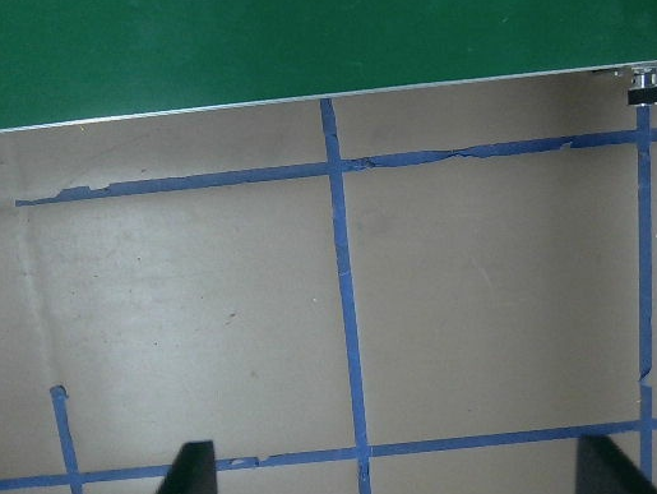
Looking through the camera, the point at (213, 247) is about 47.1cm away.
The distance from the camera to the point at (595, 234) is 46.1cm.
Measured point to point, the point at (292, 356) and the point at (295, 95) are 21.9cm apart.
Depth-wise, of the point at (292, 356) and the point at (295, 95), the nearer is the point at (295, 95).
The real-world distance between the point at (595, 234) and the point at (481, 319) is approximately 11.2cm.
